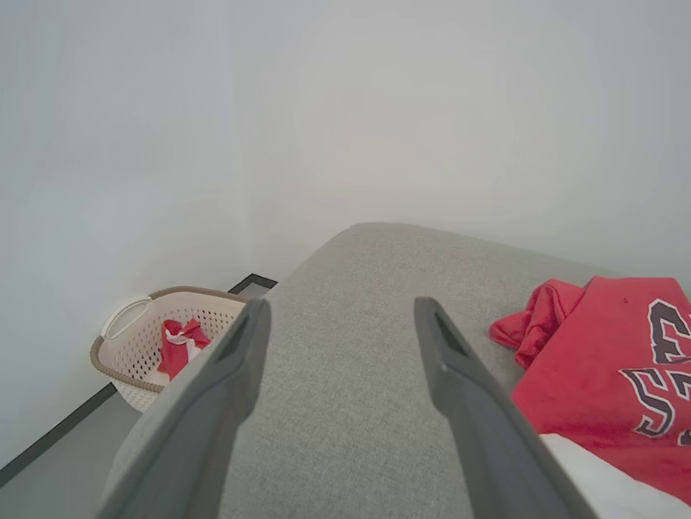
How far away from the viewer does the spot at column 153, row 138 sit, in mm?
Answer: 641
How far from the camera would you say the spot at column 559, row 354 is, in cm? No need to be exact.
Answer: 27
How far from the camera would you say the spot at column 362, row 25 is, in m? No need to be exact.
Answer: 0.58
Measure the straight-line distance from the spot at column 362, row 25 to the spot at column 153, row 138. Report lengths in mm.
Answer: 414
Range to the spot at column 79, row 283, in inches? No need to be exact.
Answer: 24
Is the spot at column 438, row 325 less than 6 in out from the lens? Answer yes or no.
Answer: yes
